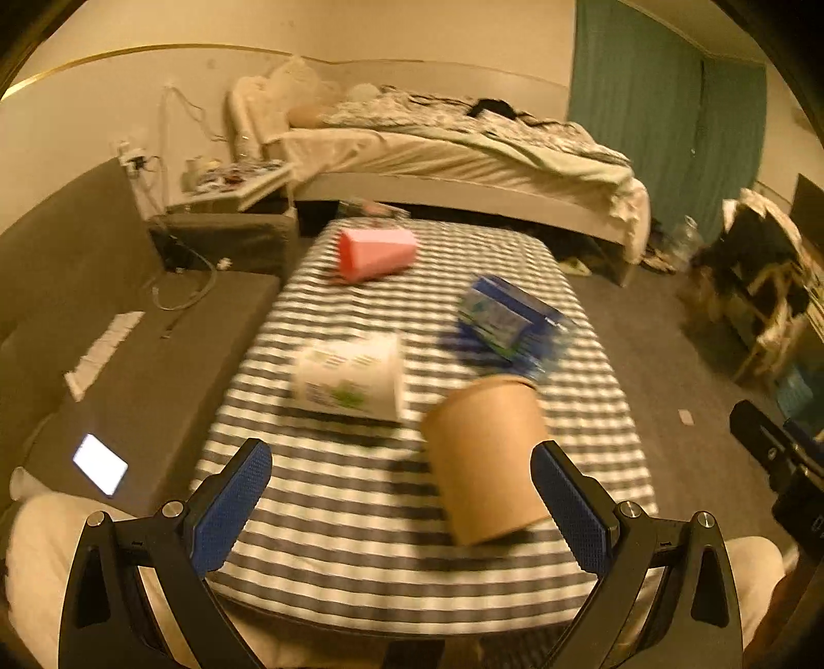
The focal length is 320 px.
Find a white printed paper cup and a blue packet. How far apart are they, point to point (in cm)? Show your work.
White printed paper cup: at (356, 377), depth ≈ 21.9 cm
Blue packet: at (519, 326), depth ≈ 26.5 cm
Difference in the image plane ≈ 14.1 cm
Depth difference = 26.5 - 21.9 = 4.6 cm
Distance = √(difference in the image plane² + depth difference²) = √(14.1² + 4.6²) = 14.8 cm
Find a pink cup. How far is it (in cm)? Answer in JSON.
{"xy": [367, 254], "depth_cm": 36.8}
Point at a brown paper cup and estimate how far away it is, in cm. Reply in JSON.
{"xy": [482, 435], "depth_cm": 17.2}
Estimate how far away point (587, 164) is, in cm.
108.5
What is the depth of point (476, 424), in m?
0.175
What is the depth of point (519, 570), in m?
0.169
